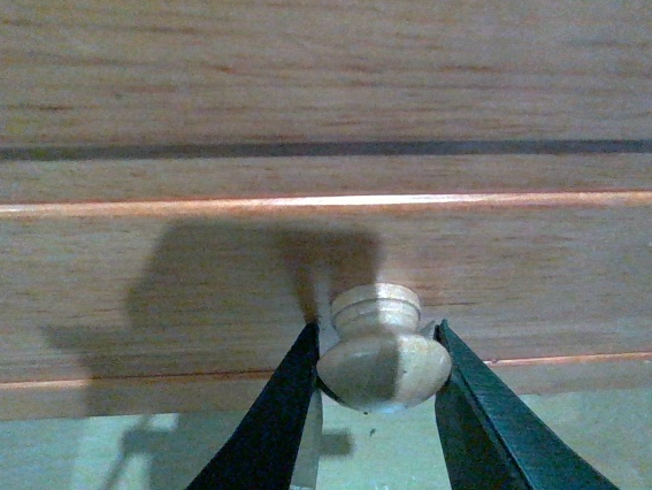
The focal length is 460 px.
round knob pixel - column 381, row 358
